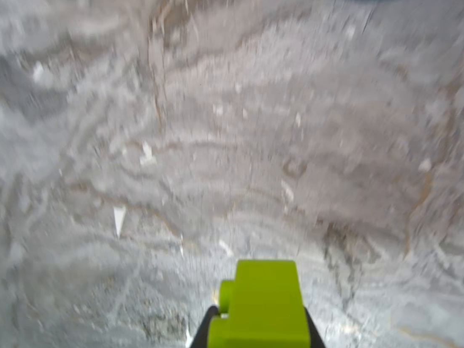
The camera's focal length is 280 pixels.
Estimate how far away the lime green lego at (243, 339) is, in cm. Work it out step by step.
Physical size ≈ 2.5 cm
Opposite edges: (207, 339), (309, 339)
Apparent size = 309 - 207 = 102 px
Depth = focal length · physical size / apparent size = 280 · 2.5 / 102 = 6.9 cm
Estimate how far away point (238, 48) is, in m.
0.189
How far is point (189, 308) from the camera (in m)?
0.192
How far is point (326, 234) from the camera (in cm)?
17.3
